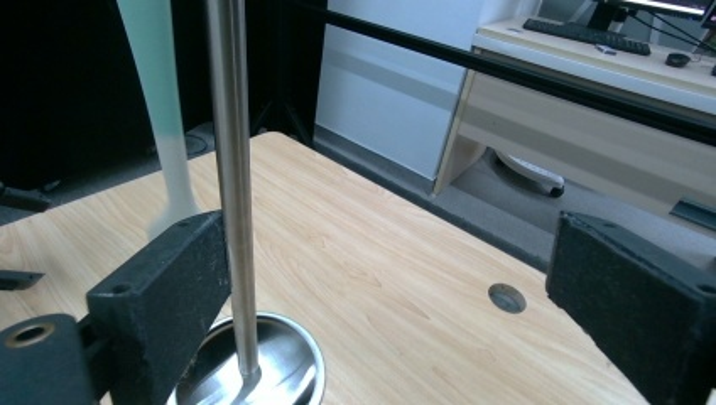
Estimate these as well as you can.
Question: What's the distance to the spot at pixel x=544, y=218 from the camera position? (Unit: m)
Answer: about 1.69 m

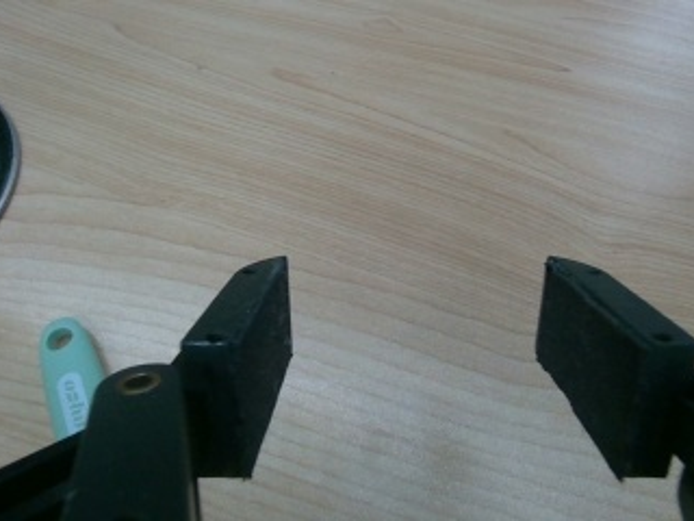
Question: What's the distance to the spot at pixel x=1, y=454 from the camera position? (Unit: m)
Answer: about 0.15 m

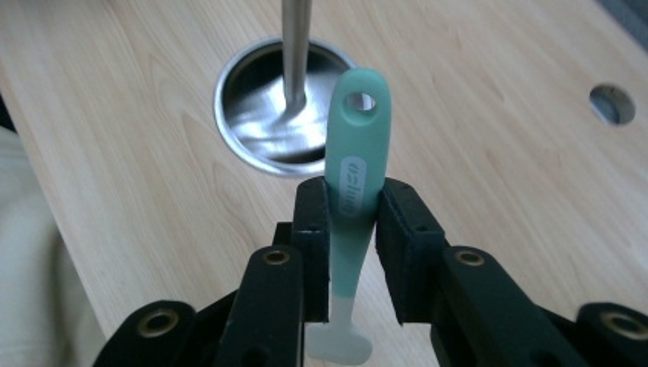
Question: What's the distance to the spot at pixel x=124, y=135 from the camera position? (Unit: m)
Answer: about 0.29 m

